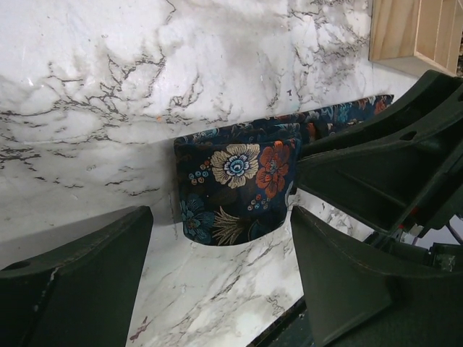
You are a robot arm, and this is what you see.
Prompt: Checking alignment with the wooden tray located at (415, 32): does the arm go left or right?
[a] right
[b] left
Response: a

Prompt: How far forward is the wooden tray located at (415, 32), measured from the fingertips along where the gripper points?
[a] 23.8 centimetres
[b] 13.9 centimetres
[c] 40.9 centimetres
Response: a

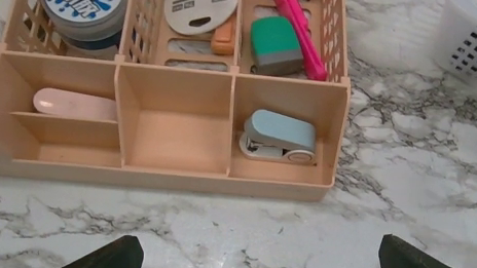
Prompt: Checking alignment with the organiser located at (185, 99): does the arm go left or right?
[a] left
[b] right
Response: a

Prompt: How far forward is the stapler located at (273, 137), measured from the fingertips along where the gripper points?
[a] 31.9 centimetres
[b] 15.6 centimetres
Response: b

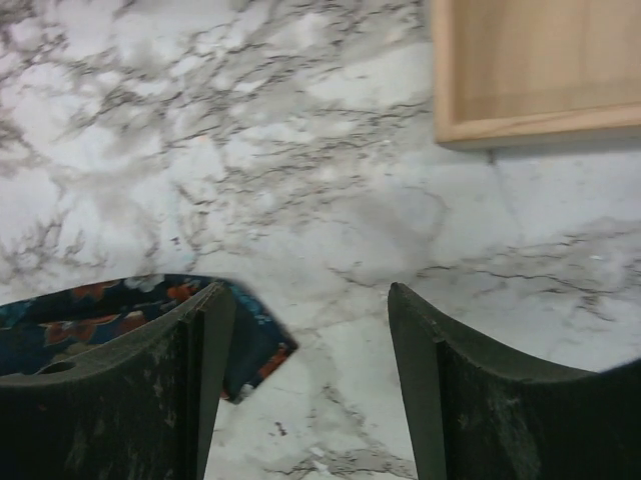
Prompt: Checking alignment with the wooden tray located at (531, 70): does the arm go left or right?
[a] right
[b] left
Response: a

Prompt: How far forward is the wooden tray located at (531, 70), measured from the fingertips along where the gripper points?
[a] 28.1 centimetres
[b] 14.3 centimetres
[c] 7.3 centimetres
Response: c

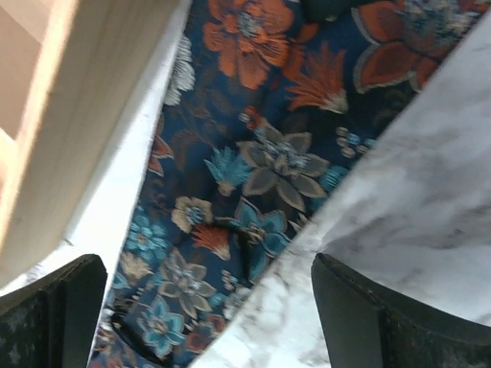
Prompt: Checking alignment with the wooden tray located at (27, 68): does the arm go left or right?
[a] left
[b] right
Response: a

Prompt: How far forward is the wooden tray located at (27, 68), measured from the fingertips along where the gripper points?
[a] 5.5 centimetres
[b] 11.0 centimetres
Response: a

